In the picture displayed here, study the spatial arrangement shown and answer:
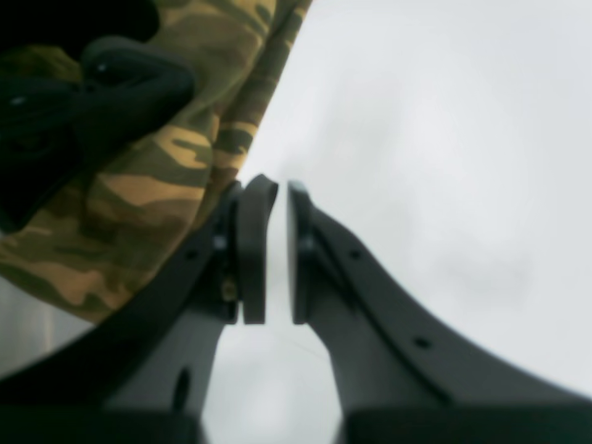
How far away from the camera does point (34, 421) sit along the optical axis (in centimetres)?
3.6

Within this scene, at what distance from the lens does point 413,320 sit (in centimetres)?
6.4

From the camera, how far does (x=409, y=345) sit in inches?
2.27

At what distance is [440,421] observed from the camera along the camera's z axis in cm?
3.9

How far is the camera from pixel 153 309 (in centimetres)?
6.4

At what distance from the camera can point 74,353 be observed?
0.05 m

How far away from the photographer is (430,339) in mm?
60

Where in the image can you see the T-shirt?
(156,184)
